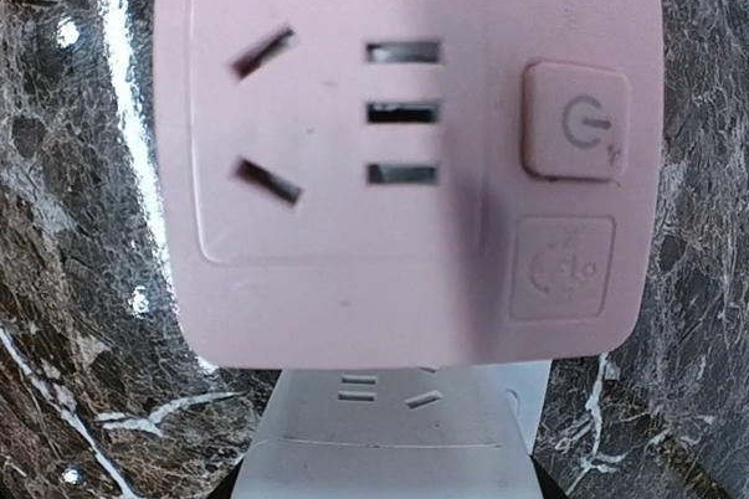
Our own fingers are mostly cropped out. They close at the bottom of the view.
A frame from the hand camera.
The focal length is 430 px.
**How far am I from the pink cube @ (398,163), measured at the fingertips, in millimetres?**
Approx. 77 millimeters

